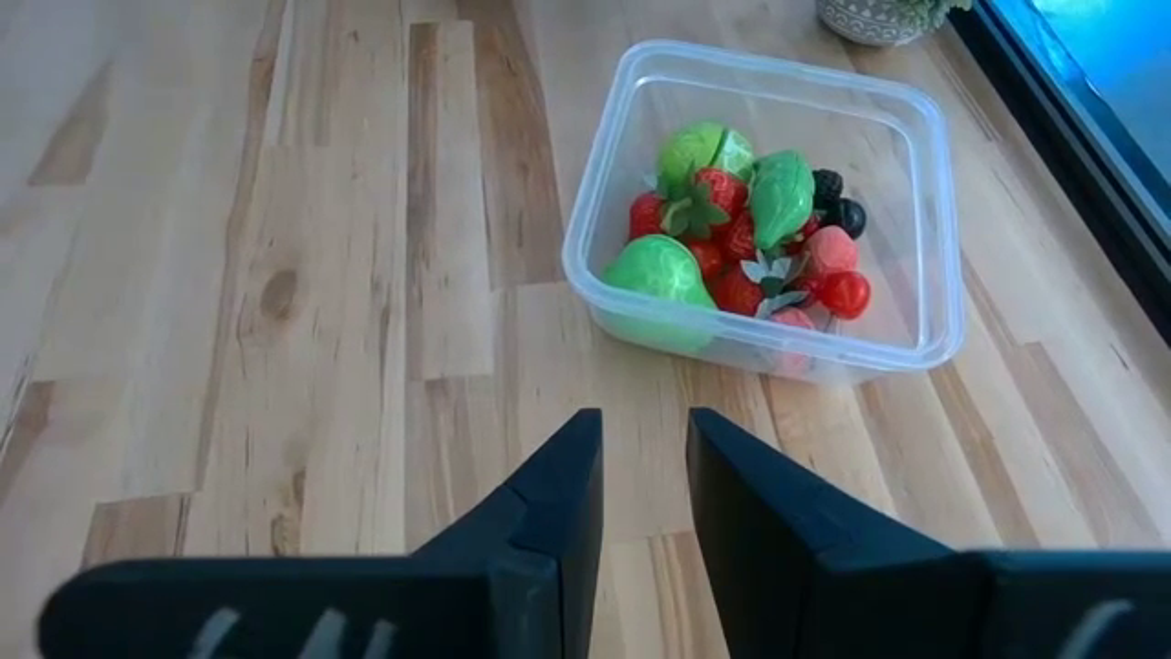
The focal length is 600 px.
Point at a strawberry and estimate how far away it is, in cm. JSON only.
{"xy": [738, 246], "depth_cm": 29.6}
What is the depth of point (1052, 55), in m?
0.432
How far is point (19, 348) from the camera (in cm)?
27.8
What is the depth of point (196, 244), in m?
0.311
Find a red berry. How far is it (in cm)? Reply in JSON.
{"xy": [844, 290], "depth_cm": 30.4}
